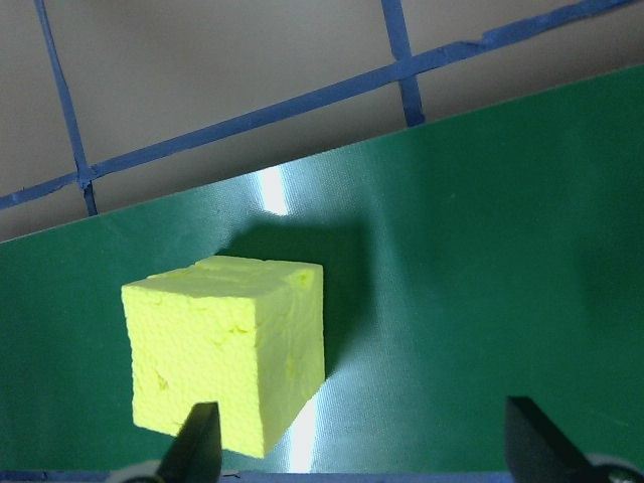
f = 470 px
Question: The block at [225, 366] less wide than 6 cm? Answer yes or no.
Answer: No

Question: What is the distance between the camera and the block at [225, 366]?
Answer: Depth: 0.175 m.

